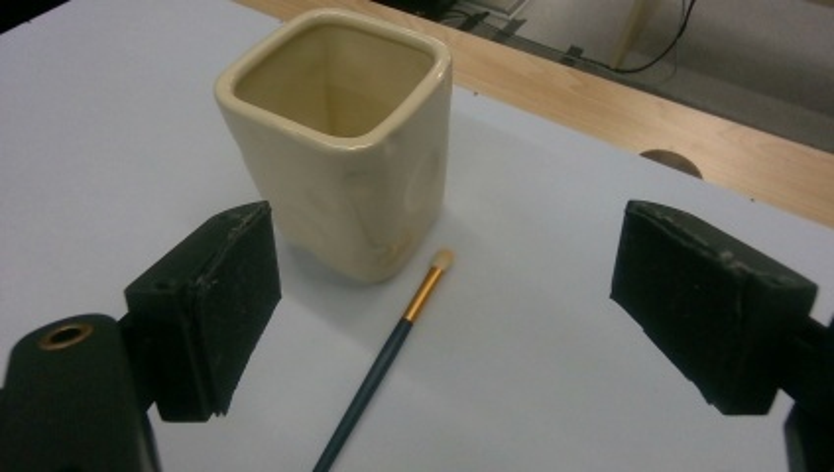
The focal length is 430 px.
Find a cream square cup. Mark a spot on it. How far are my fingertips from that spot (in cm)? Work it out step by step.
Where the fingertips would meet: pixel (450, 260), depth ~ 11.2 cm
Cream square cup: pixel (335, 95), depth ~ 23.6 cm
Ahead = object depth - fingertip depth = 23.6 - 11.2 = 12.4 cm
Right of the fingertips ~ -5.3 cm
Down from the fingertips ~ -8.4 cm
Straight-line distance = sqrt(ahead**2 + right**2 + down**2) = sqrt(12.4**2 + (-5.3)**2 + (-8.4)**2) = 15.9 cm
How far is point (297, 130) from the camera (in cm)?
15.7
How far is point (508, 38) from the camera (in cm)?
161.9
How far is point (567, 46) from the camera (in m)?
1.59
